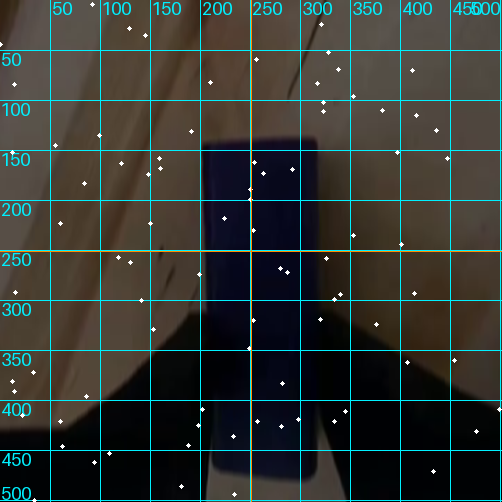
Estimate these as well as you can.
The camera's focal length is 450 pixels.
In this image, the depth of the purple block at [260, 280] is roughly 9 cm.
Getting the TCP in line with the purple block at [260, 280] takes 0 cm to the left and 2 cm up.
